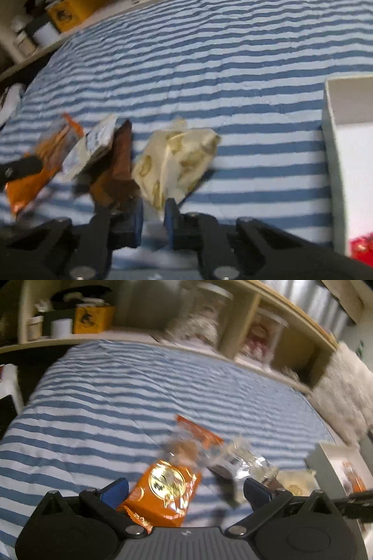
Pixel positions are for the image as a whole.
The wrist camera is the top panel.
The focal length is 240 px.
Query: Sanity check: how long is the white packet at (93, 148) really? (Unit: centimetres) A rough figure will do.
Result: 7cm
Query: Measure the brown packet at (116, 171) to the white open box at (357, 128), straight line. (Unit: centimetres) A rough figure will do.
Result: 22cm
